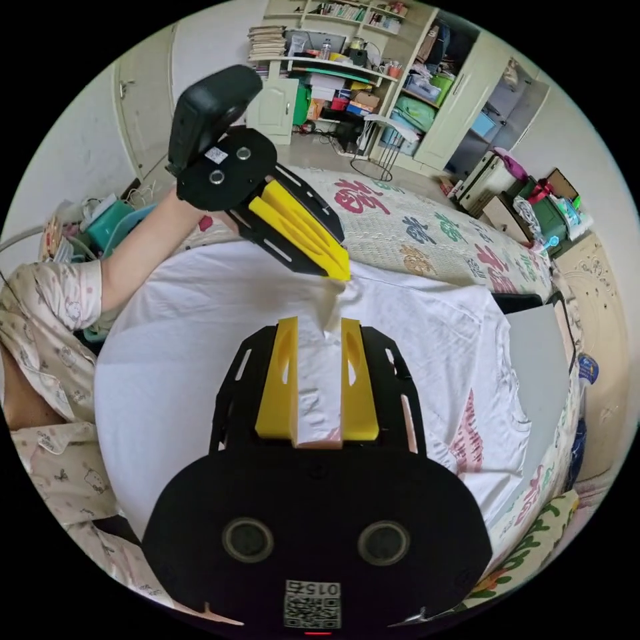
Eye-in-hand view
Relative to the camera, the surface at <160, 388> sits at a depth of 18 centimeters.
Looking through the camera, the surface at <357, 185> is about 42 centimeters away.
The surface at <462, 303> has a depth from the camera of 31 centimeters.
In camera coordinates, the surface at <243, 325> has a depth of 23 centimeters.
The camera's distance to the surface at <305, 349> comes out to 23 centimeters.
